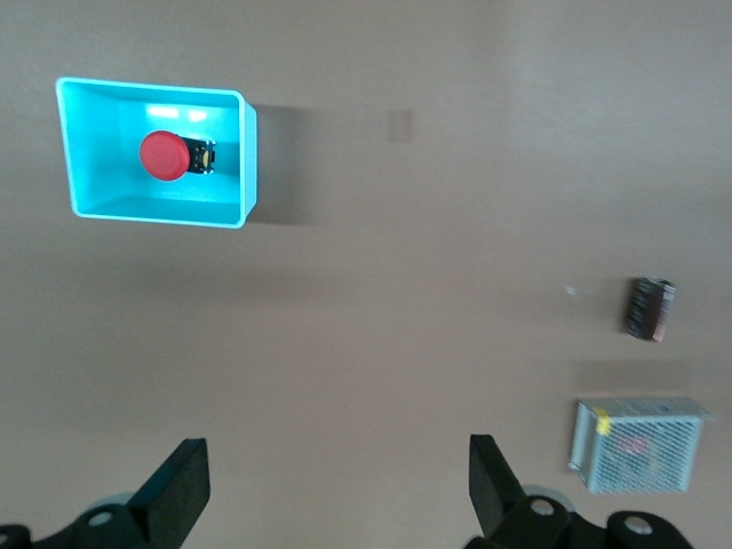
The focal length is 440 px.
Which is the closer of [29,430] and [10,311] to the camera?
[10,311]

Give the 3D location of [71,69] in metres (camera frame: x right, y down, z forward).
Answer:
(-0.271, -0.191, 0.399)

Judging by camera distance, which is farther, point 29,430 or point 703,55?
point 29,430

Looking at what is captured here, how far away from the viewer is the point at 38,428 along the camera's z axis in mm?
511

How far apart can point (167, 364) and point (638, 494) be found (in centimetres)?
58.3

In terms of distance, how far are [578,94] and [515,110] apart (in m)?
0.06

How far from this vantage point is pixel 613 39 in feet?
1.29

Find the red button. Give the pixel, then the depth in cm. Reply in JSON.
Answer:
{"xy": [164, 156], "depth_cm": 34.6}

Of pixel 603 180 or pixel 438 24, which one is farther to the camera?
pixel 603 180

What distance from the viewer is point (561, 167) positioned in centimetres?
42.5

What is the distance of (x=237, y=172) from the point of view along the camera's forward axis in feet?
1.40

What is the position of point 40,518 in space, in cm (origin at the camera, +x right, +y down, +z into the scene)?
(-41.0, 29.8, 55.0)

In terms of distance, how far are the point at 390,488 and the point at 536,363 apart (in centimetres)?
23.3

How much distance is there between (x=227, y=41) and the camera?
0.39 meters

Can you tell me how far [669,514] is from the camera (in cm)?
55.0

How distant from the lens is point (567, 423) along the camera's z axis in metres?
0.51

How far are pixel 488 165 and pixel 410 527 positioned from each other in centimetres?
44.8

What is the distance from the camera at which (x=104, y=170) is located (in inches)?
15.61
